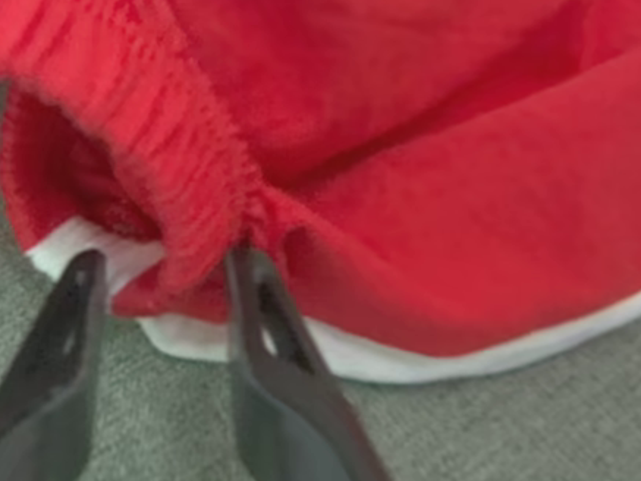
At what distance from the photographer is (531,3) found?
5.20 inches

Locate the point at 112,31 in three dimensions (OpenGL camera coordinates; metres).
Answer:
(-0.025, 0.025, -0.082)

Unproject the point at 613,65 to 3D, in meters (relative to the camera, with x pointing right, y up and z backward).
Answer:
(0.048, 0.030, -0.133)

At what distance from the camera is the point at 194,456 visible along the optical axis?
0.10 meters

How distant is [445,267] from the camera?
0.12 m

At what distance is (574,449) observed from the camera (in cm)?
11.6

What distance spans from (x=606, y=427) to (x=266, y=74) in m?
0.07

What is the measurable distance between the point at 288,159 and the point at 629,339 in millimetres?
62

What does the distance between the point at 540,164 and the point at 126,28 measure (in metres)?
0.07

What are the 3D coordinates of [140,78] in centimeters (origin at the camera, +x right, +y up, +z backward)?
(-2.2, 2.0, -8.4)

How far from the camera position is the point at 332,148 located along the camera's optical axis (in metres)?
0.11

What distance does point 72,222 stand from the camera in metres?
0.10

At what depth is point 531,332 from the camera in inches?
4.77

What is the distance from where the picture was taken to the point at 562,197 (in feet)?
0.41

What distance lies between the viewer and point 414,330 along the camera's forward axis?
112 mm

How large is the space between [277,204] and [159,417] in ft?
0.11
